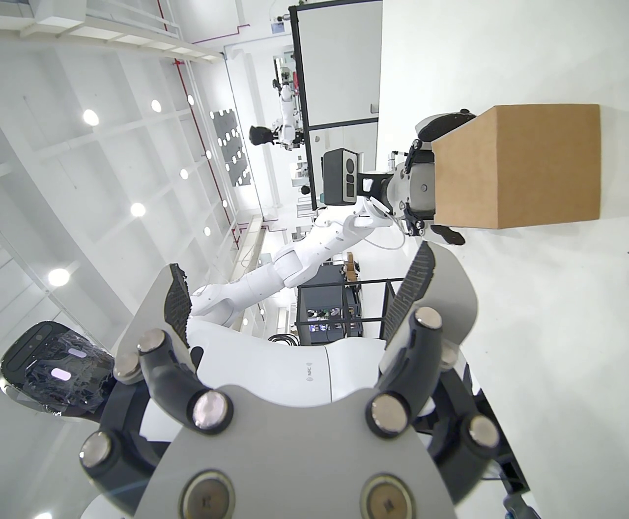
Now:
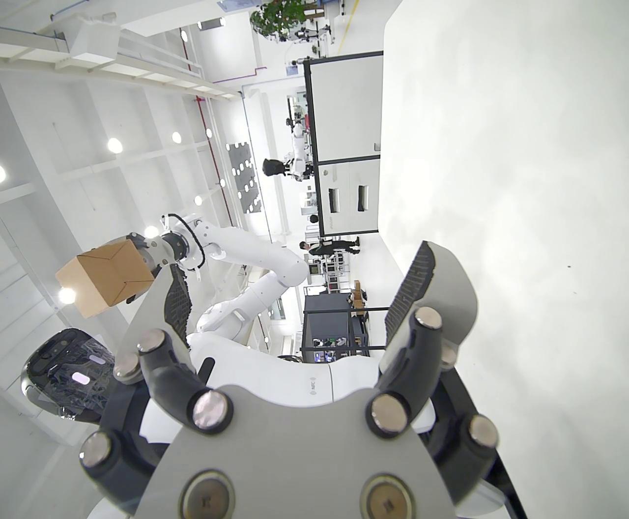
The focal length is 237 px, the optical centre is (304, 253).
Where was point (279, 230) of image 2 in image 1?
[270, 203]
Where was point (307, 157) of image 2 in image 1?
[296, 123]
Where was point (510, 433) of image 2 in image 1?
[527, 432]
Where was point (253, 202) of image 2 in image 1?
[242, 174]
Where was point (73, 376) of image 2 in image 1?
[53, 373]
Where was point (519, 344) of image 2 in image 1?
[547, 340]
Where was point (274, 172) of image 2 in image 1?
[262, 141]
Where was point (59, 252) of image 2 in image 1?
[44, 235]
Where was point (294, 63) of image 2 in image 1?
[279, 19]
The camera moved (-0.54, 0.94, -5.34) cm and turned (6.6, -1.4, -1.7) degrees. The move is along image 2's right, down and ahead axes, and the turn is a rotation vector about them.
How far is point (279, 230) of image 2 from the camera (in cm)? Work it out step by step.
In image 1: (270, 203)
Lens distortion: small
With the camera's turn undone = (270, 203) rotated by (-6.6, 1.4, 1.7) degrees = (278, 230)
Shift in x = 278 - 279 = -1 px, too small to triangulate
Depth by eye ≈ 733.9 cm
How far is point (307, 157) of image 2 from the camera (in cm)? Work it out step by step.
In image 1: (296, 123)
Lens distortion: small
With the camera's turn undone = (296, 123) rotated by (-6.6, 1.4, 1.7) degrees = (305, 156)
Shift in x = 305 - 307 = -2 px, too small to triangulate
Depth by eye ≈ 202.3 cm
